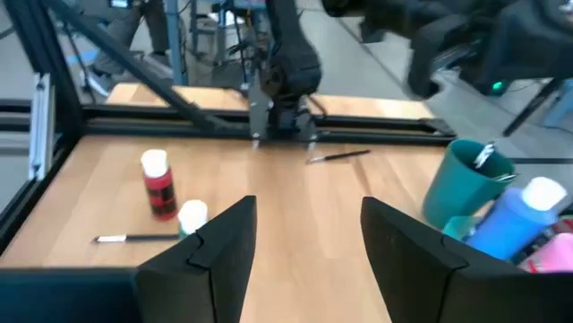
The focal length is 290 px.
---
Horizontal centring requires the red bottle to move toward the right.
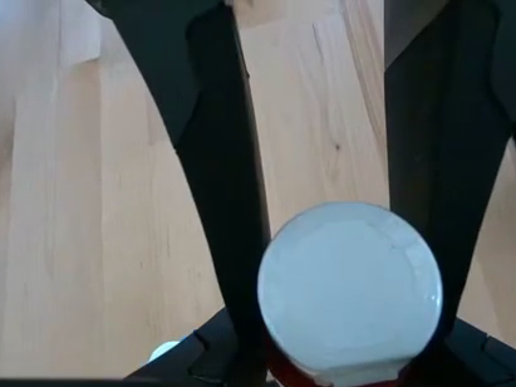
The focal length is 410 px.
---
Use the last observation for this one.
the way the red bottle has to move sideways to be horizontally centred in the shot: left.
